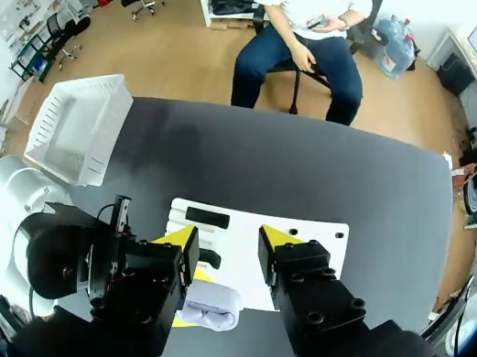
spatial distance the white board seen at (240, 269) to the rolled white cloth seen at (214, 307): 18.8 centimeters
